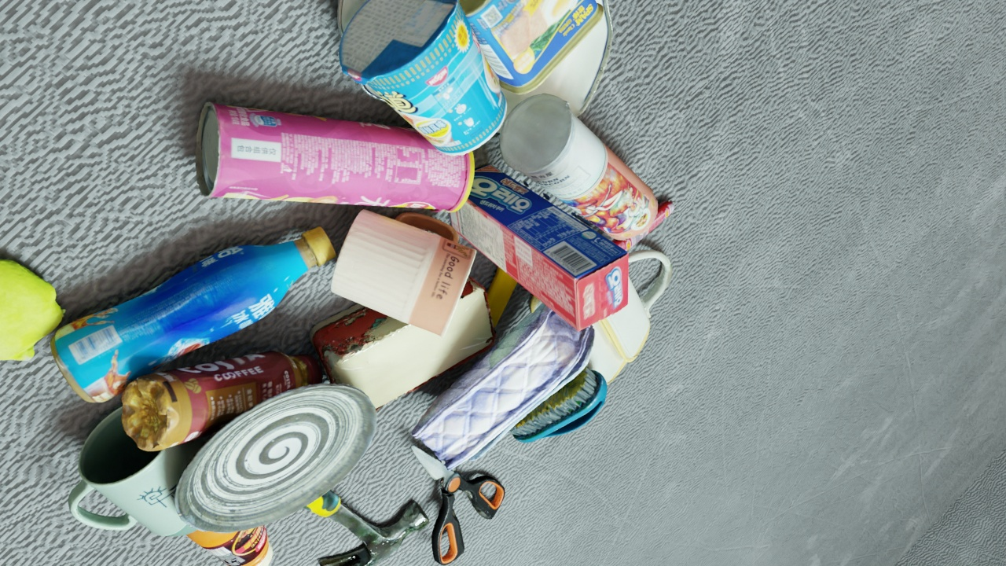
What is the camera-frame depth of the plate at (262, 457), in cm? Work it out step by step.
Edge pixels: (178, 512), (371, 401)
True span parallel to the image plane ≈ 19.2 cm
Apparent span = √((371 - 178)² + (512 - 401)²) = 223 px
Focal length ≈ 720 px
Depth = focal length × true span / apparent span = 720 × 19.2 / 223 = 62.0 cm
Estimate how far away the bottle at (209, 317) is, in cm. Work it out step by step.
Edge pixels: (62, 375), (329, 240)
True span parallel to the image plane ≈ 24.1 cm
Apparent span = √((329 - 62)² + (375 - 240)²) = 299 px
Depth = focal length × true span / apparent span = 720 × 24.1 / 299 = 58.0 cm
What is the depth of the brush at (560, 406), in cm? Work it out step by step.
Edge pixels: (521, 442), (603, 376)
True span parallel to the image plane ≈ 12.3 cm
Apparent span = √((603 - 521)² + (442 - 376)²) = 105 px
Depth = focal length × true span / apparent span = 720 × 12.3 / 105 = 84.3 cm
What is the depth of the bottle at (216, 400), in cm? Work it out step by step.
Edge pixels: (122, 422), (314, 359)
True span parallel to the image plane ≈ 17.0 cm
Apparent span = √((314 - 122)² + (422 - 359)²) = 202 px
Depth = focal length × true span / apparent span = 720 × 17.0 / 202 = 60.6 cm
